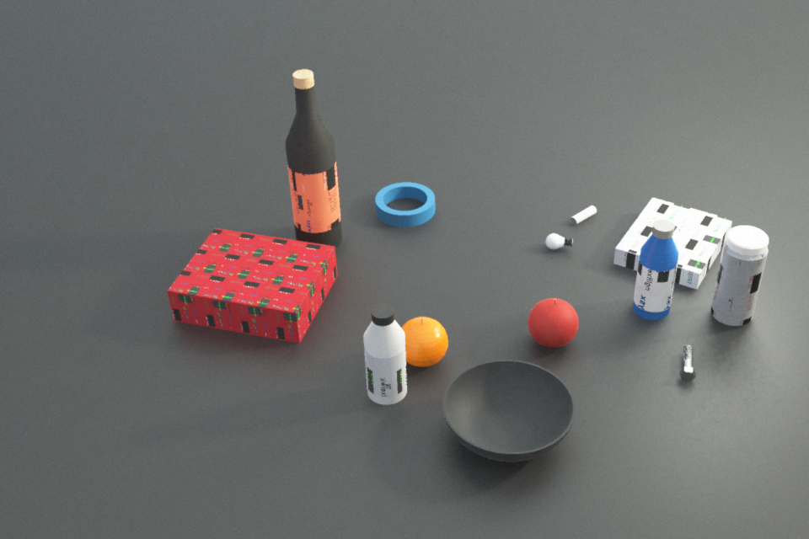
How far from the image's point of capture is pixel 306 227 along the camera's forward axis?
1.64 meters

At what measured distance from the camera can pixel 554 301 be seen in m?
1.44

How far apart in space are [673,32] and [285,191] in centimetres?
101.7

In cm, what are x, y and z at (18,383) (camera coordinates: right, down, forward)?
(-54.2, 16.1, 144.1)

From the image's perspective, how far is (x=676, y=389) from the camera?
1393 millimetres

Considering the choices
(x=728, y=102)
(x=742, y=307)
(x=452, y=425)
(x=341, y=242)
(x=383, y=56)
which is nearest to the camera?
(x=452, y=425)

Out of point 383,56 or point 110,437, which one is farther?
point 383,56

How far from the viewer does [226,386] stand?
1423mm

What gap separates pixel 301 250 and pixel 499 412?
0.42 meters

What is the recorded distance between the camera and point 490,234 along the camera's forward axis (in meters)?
1.69

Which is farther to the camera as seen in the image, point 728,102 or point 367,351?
point 728,102

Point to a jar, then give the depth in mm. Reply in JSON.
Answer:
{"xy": [739, 275], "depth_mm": 1431}

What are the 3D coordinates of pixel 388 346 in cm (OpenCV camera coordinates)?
(-2.0, 10.0, 132.6)

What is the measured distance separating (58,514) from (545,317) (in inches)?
27.01

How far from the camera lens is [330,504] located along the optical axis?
4.113 ft

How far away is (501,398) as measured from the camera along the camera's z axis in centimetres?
137.7

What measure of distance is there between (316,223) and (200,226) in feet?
0.75

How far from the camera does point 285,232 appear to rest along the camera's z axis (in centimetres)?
171.6
